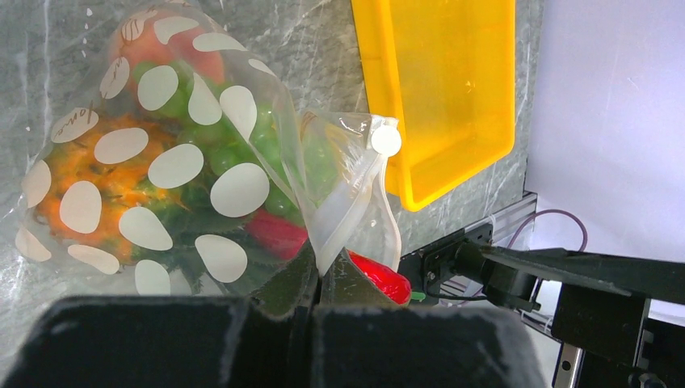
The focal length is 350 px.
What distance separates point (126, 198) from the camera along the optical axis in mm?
161

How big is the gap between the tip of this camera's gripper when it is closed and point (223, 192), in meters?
0.054

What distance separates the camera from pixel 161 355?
0.031 metres

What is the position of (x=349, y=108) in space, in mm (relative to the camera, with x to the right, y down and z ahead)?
(9, -104, 417)

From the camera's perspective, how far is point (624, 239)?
669mm

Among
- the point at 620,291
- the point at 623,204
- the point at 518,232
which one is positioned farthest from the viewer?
the point at 518,232

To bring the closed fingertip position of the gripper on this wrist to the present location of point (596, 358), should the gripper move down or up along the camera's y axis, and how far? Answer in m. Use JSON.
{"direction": "down", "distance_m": 0.083}

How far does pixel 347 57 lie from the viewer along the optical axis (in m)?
0.399

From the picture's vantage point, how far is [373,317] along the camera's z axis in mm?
33

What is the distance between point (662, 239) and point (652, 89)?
0.873 feet

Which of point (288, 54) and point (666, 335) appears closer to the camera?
point (666, 335)

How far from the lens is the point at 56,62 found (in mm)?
250

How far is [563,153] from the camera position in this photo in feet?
2.357

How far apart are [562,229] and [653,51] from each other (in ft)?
1.209

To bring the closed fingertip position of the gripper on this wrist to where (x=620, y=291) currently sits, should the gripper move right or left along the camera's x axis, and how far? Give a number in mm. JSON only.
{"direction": "right", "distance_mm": 153}

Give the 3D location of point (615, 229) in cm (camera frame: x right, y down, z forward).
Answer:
(53.6, 6.5, 67.6)

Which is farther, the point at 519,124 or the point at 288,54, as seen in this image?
the point at 519,124

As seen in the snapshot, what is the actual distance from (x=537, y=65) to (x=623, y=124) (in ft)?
0.605

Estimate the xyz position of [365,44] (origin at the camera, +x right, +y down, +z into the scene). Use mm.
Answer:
(27, -169, 385)

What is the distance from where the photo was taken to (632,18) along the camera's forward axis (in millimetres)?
579

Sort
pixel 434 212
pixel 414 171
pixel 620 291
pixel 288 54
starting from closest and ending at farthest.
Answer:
pixel 620 291, pixel 288 54, pixel 414 171, pixel 434 212

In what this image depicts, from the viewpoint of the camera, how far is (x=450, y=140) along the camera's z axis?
1.792 feet

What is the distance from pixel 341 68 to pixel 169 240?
0.976 ft

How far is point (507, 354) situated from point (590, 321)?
0.238m

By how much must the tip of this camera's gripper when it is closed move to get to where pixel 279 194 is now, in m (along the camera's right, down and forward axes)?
(-0.022, -0.018, 0.009)

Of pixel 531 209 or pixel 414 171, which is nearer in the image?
pixel 414 171

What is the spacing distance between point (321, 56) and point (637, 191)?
63.8 cm
